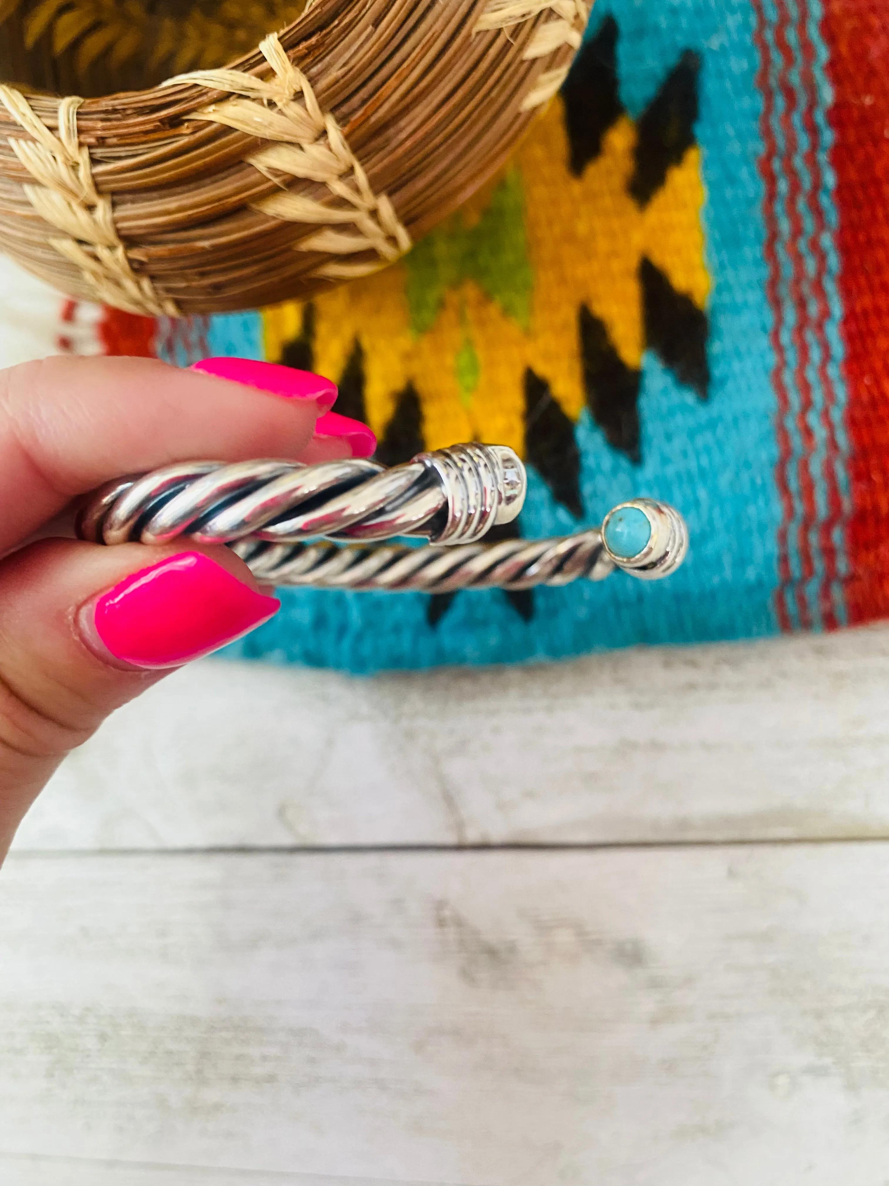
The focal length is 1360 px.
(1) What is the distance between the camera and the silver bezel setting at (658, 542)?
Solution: Somewhere near 130 millimeters.
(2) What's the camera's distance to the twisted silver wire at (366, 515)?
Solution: That's 114 millimeters.
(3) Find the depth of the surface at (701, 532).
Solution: The camera is 165 millimeters from the surface at (701, 532).
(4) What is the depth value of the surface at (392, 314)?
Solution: Estimated at 175 millimeters.
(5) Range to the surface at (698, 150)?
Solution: It's roughly 167 millimeters from the lens.
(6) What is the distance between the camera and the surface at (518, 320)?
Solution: Roughly 173 millimeters.
